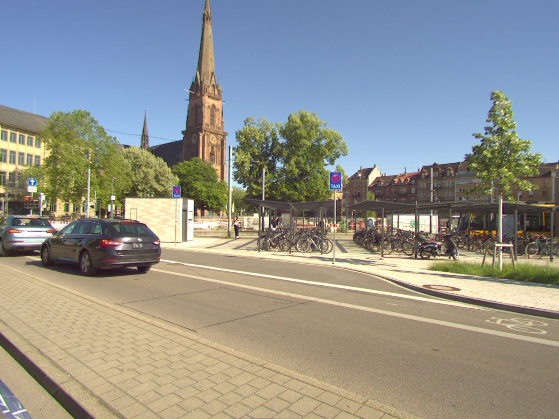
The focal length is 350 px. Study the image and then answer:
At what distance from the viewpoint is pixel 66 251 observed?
955cm

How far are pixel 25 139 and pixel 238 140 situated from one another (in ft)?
152

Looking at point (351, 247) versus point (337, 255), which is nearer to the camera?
point (337, 255)

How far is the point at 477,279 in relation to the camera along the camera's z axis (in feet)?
31.7

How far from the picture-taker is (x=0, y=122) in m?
65.9

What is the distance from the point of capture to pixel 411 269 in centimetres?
1203

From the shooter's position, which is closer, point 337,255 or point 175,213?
point 337,255

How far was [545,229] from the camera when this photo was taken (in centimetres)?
2835

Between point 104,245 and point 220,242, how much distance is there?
15.4 meters

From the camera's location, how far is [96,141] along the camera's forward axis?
205 ft

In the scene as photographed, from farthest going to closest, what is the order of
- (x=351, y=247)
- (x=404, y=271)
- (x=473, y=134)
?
(x=351, y=247)
(x=473, y=134)
(x=404, y=271)

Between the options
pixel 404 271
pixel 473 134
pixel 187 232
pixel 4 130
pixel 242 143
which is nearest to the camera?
pixel 404 271

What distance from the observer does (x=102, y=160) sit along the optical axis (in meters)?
61.4

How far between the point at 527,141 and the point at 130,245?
1219 centimetres

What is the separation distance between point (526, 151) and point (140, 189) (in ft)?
226

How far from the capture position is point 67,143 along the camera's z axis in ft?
197

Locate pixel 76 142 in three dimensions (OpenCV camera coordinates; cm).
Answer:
(-3571, -1135, 5998)

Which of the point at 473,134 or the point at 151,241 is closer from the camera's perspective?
the point at 151,241

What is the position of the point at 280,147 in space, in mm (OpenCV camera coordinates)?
(188, -11371, 65993)

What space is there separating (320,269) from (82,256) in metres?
6.80

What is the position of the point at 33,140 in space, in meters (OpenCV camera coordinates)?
(-53.02, -14.41, 73.08)

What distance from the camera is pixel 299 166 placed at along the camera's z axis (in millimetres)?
58480

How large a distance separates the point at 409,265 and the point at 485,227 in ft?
47.4
